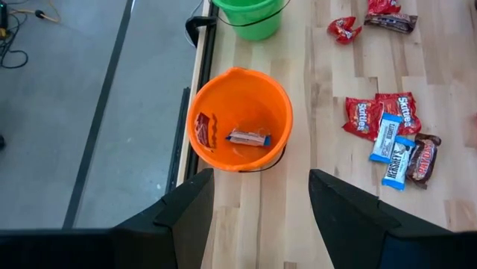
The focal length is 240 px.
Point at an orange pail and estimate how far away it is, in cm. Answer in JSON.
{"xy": [241, 103], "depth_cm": 46.9}
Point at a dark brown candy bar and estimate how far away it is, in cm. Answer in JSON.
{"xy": [419, 168], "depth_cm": 41.0}
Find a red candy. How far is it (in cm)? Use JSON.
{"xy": [363, 109], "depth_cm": 46.2}
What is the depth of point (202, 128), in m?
0.423
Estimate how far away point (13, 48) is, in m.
2.044
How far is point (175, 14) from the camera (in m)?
1.795
